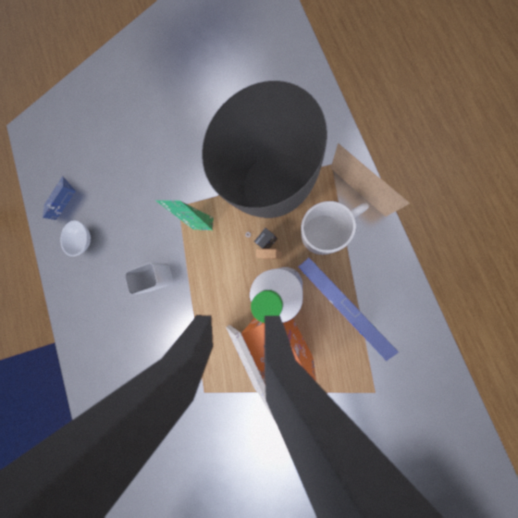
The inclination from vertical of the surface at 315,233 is 90°.
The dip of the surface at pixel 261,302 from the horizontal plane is 0°.
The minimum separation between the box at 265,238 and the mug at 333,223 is 5 centimeters.
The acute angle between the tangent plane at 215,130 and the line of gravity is 1°.
